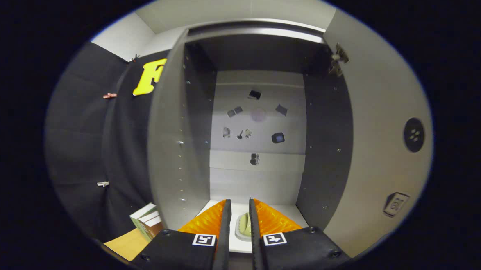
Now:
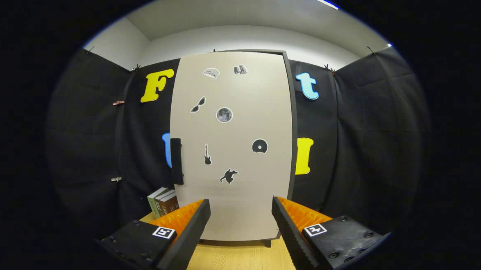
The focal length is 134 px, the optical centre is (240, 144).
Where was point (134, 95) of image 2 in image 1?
[127, 87]
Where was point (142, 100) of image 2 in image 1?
[135, 93]
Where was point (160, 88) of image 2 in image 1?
[156, 79]
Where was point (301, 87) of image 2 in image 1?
hidden
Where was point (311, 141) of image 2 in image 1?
hidden
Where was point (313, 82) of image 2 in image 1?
hidden
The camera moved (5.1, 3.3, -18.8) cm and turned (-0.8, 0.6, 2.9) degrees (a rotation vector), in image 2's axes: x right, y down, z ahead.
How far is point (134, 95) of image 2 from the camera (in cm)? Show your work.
In image 1: (127, 87)
Lens distortion: too large to triangulate
Estimated depth ~ 79.0 cm
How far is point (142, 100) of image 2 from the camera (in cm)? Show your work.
In image 1: (135, 93)
Lens distortion: too large to triangulate
Estimated depth ~ 80.3 cm
